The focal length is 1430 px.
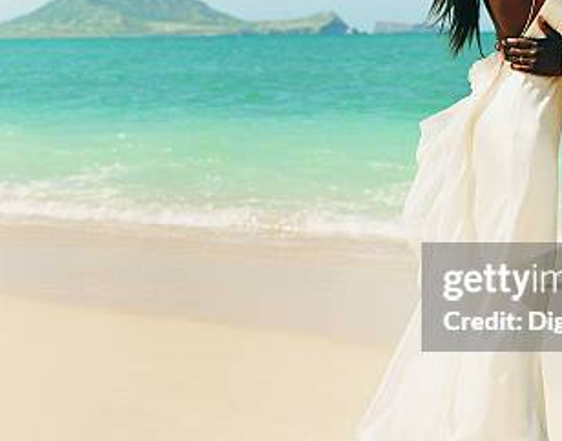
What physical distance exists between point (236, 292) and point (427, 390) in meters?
3.21

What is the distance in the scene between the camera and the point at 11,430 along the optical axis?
4563 millimetres

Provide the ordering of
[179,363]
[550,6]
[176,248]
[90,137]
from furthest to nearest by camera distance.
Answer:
[90,137] → [176,248] → [179,363] → [550,6]

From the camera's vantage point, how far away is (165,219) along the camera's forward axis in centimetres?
1088

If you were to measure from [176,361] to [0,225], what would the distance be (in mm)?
4802

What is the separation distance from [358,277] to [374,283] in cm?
18

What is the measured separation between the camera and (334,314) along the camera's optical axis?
22.4ft

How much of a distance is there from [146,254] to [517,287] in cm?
487

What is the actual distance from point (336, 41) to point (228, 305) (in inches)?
1700

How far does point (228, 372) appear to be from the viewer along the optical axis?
5.56m

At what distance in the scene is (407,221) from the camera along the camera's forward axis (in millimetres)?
4406

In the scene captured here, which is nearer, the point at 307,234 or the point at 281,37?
the point at 307,234

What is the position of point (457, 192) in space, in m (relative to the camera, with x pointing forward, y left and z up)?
(4.24, -0.52, 0.08)

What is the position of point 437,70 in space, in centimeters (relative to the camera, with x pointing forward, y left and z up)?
(3517, -385, 372)

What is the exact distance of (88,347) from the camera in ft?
19.7

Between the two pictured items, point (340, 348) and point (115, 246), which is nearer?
point (340, 348)

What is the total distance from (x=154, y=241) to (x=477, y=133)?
5345 millimetres

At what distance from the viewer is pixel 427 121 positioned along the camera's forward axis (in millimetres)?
4366

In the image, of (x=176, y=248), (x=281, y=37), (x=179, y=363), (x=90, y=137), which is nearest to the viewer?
(x=179, y=363)

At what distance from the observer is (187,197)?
12431 millimetres

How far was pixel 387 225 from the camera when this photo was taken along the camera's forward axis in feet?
33.3

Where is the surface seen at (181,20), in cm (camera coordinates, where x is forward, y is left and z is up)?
(5669, 395, 793)

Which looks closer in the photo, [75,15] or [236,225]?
[236,225]
